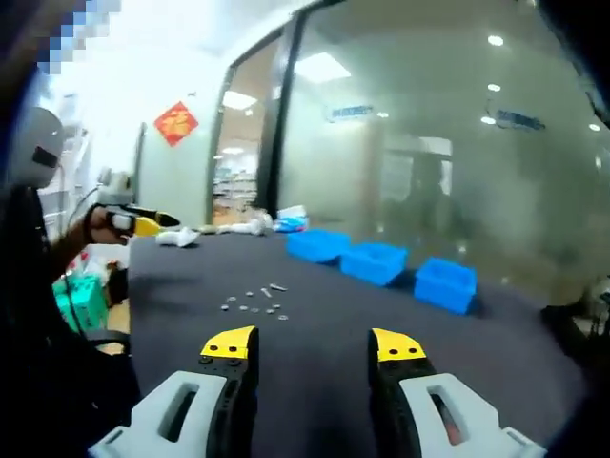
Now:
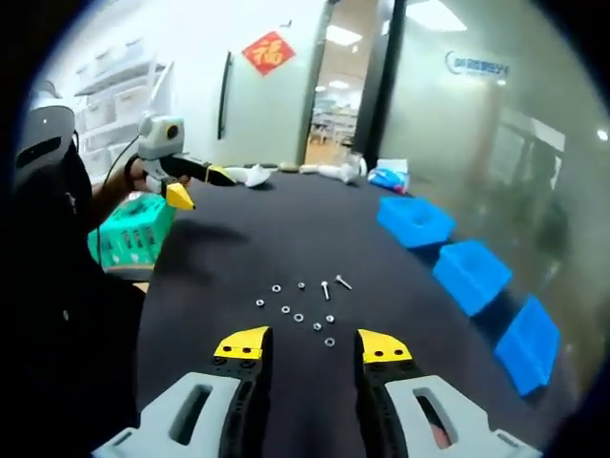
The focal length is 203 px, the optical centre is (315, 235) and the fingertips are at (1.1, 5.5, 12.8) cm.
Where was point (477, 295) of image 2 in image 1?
[382, 269]
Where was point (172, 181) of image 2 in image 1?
[139, 217]
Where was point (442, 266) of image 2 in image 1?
[347, 262]
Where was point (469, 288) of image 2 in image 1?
[374, 268]
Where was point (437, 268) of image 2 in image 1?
[344, 265]
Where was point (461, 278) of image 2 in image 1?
[365, 263]
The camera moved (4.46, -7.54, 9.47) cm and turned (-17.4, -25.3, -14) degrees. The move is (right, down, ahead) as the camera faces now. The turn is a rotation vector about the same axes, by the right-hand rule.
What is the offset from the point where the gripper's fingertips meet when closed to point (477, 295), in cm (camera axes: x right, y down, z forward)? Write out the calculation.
In image 1: (382, 269)
Lens distortion: too large to triangulate
Depth ~ 21.2 cm
Right of the camera ~ 23.3 cm
Down from the camera ~ 8.6 cm
Offset = (right, down, depth) - fingertips = (23.3, 8.6, 21.2) - (1.1, 5.5, 12.8) = (22.2, 3.1, 8.4) cm
Is that point where the fingertips would close? no
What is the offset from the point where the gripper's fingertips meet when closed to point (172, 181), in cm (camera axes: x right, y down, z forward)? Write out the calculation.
In image 1: (139, 217)
Lens distortion: too large to triangulate
Depth ~ 21.0 cm
Right of the camera ~ -18.8 cm
Down from the camera ~ -7.0 cm
Offset = (right, down, depth) - fingertips = (-18.8, -7.0, 21.0) - (1.1, 5.5, 12.8) = (-19.9, -12.5, 8.2) cm
Is that point where the fingertips would close? no
